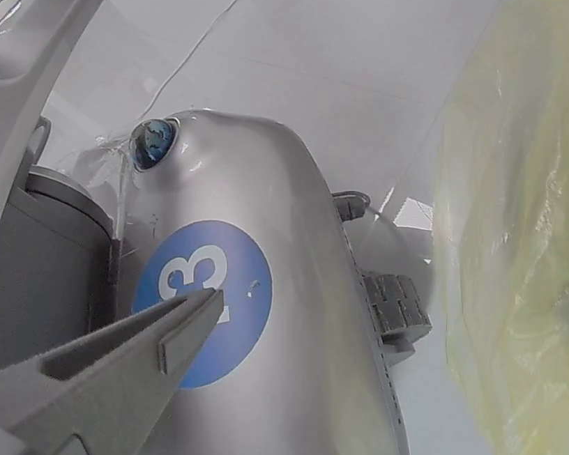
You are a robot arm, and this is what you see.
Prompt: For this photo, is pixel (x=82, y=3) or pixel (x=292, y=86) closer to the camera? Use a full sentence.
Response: Of pixel (x=82, y=3) and pixel (x=292, y=86), the lower depth value goes to pixel (x=82, y=3).

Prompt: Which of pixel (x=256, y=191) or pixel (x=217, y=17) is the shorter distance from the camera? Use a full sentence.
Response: Comparing pixel (x=256, y=191) with pixel (x=217, y=17), the nearer to the camera is pixel (x=256, y=191).

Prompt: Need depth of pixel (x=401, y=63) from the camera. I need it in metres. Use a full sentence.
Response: Looking through the camera, pixel (x=401, y=63) is about 0.519 metres away.

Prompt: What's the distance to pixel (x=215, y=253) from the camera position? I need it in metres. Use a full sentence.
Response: The photo places pixel (x=215, y=253) at a depth of 0.225 metres.

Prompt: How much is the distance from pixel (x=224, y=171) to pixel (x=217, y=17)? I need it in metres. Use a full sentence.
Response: Pixel (x=217, y=17) lies at a distance from pixel (x=224, y=171) of about 0.889 metres.

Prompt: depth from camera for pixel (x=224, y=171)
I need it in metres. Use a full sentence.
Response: Pixel (x=224, y=171) lies at roughly 0.257 metres from the camera.

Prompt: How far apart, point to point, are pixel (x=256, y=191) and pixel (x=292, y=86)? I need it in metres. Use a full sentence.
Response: Between pixel (x=256, y=191) and pixel (x=292, y=86), the distance is 0.463 metres.

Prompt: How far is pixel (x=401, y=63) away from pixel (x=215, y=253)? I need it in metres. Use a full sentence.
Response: The actual distance between pixel (x=401, y=63) and pixel (x=215, y=253) is close to 0.463 metres.

